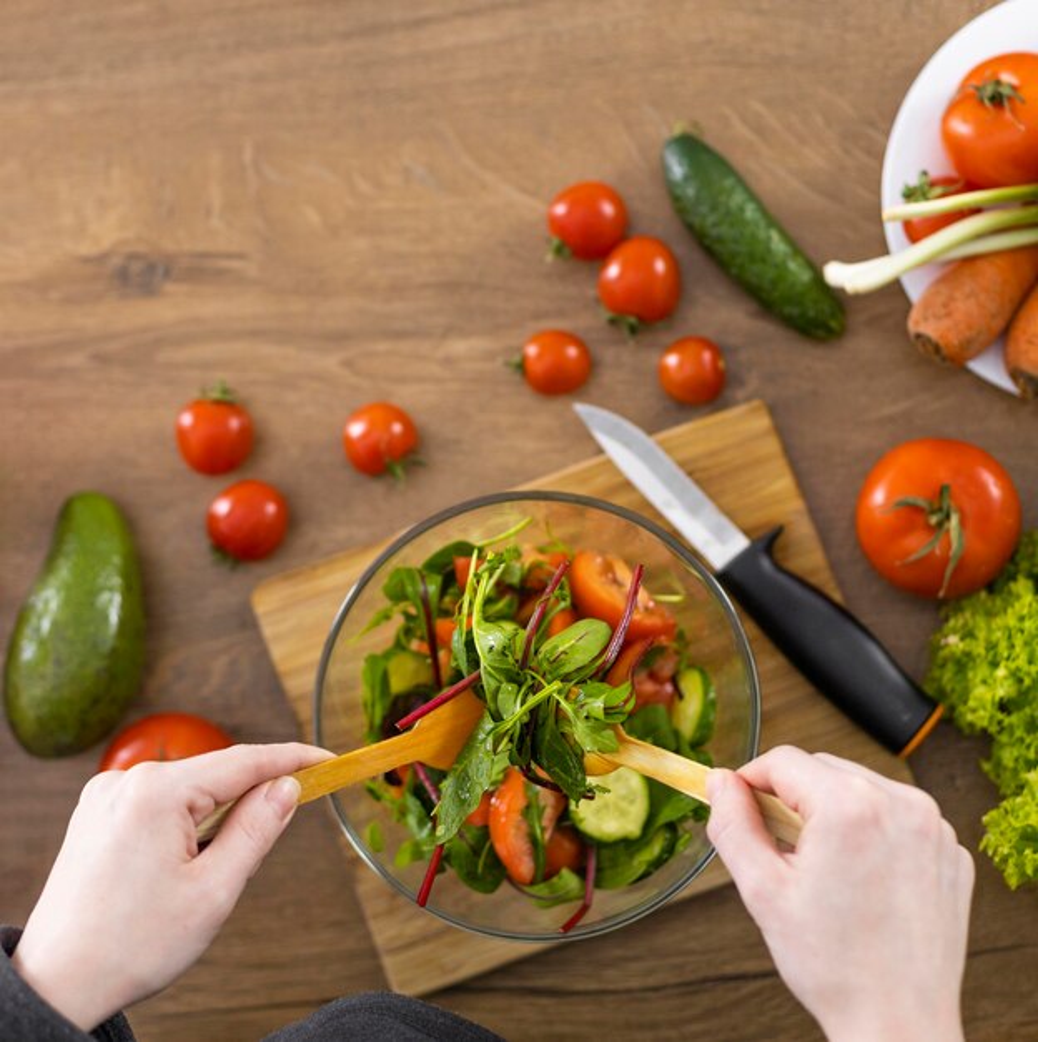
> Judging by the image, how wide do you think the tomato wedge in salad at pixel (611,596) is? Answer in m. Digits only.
0.025
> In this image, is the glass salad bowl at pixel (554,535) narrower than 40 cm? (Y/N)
Y
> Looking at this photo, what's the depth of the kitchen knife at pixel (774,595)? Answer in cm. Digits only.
80.4
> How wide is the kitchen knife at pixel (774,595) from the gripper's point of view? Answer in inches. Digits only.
1.0
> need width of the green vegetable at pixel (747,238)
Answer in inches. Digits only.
1.3
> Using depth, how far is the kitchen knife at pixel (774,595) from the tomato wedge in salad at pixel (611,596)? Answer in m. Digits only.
0.090
